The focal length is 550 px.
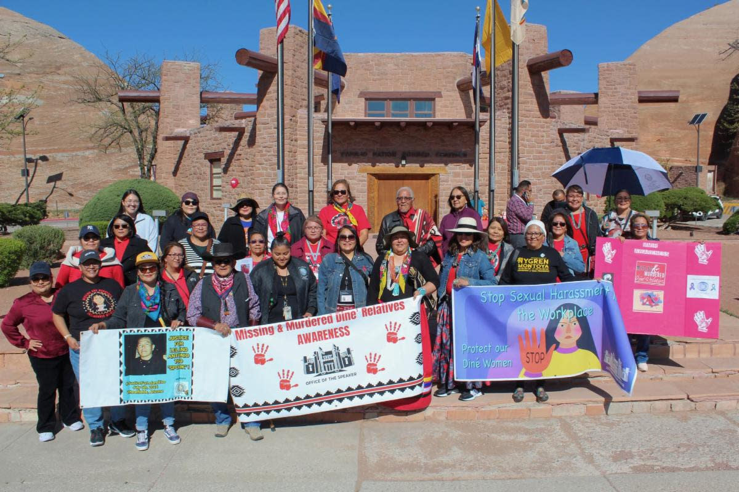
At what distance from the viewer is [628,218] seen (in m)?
6.12

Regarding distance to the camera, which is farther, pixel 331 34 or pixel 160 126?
pixel 160 126

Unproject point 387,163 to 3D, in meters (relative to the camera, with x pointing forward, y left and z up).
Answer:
(17.95, -0.57, 2.69)

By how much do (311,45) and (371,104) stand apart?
1014 cm

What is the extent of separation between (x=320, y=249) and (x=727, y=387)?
426 centimetres

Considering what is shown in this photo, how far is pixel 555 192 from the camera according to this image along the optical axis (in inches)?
278

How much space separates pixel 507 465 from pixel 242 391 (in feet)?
7.29

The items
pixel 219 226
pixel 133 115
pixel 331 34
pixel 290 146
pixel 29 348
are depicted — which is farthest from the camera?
pixel 133 115

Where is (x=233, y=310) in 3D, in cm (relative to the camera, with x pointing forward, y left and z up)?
(464, 115, -55)

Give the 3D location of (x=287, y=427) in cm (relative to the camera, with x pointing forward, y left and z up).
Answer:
(486, 73, -161)

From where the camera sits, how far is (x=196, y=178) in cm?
2123

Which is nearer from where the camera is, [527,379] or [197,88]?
[527,379]

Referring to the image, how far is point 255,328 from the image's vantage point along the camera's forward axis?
4.65m

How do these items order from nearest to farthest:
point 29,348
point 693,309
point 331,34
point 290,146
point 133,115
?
point 29,348 < point 693,309 < point 331,34 < point 290,146 < point 133,115

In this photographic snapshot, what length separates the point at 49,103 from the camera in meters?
65.6

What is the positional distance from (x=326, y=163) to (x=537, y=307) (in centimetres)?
1330

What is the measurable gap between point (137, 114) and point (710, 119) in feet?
161

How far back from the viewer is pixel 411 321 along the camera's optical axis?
4.79 metres

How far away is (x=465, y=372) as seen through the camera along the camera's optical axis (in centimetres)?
510

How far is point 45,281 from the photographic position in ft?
14.9

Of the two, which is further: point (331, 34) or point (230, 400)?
point (331, 34)

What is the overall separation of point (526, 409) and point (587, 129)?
15.9 meters

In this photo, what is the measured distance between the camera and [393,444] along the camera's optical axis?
178 inches
